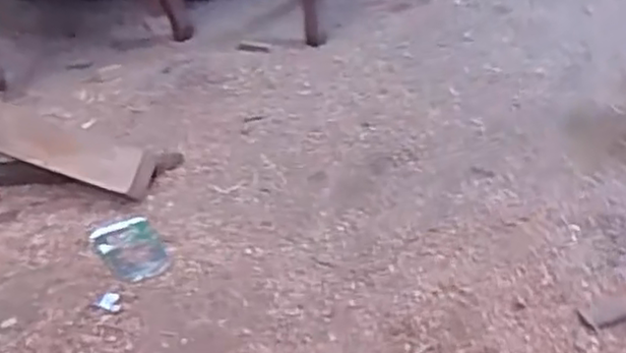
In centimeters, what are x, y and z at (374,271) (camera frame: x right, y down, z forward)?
(7.9, 12.1, 86.9)

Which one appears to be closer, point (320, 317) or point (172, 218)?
point (320, 317)

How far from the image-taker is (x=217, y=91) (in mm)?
1314

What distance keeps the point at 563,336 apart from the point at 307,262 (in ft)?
1.10

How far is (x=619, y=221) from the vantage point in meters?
0.91

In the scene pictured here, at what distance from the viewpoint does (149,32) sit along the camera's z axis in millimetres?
1557

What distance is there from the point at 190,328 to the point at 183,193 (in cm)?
29.4

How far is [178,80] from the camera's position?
1372mm

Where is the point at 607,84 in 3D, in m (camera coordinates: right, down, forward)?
(0.599, -0.188, 1.344)

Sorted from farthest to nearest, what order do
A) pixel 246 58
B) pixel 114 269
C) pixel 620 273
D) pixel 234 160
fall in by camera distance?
pixel 246 58, pixel 234 160, pixel 114 269, pixel 620 273

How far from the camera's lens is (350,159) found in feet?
3.60

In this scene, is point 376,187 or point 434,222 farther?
point 376,187

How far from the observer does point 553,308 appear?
77.3cm

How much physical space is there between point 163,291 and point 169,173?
26.4 cm

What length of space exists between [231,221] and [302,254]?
13.1cm

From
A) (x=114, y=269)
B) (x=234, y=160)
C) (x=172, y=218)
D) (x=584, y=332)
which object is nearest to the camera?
(x=584, y=332)

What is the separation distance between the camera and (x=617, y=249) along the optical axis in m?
0.86

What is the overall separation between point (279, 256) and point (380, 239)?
0.14 metres

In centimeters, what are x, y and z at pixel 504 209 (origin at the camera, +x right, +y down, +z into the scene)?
(27.0, 4.6, 94.1)

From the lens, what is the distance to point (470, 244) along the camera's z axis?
89.4cm

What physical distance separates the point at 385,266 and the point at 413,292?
0.06 m

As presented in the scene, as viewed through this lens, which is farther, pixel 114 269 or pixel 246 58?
pixel 246 58

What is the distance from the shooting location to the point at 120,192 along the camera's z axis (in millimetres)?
994
